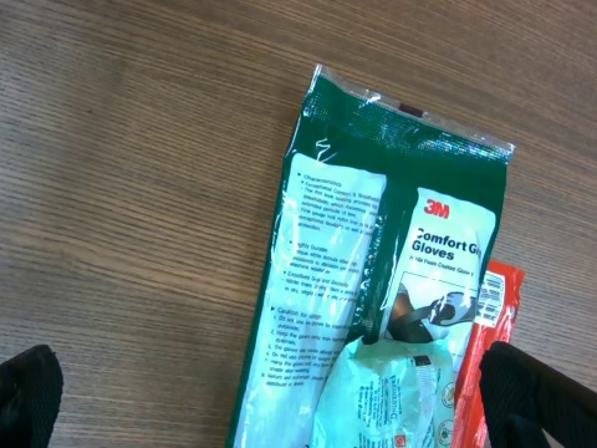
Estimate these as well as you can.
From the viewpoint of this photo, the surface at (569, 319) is 10.9 inches away.
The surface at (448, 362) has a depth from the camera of 8.2 inches.
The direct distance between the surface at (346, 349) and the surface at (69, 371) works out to 5.0 inches.
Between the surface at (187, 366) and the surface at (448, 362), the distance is 5.2 inches.
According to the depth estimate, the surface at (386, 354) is 7.6 inches from the camera.
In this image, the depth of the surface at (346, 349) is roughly 7.2 inches.
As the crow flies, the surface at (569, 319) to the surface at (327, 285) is 7.2 inches.
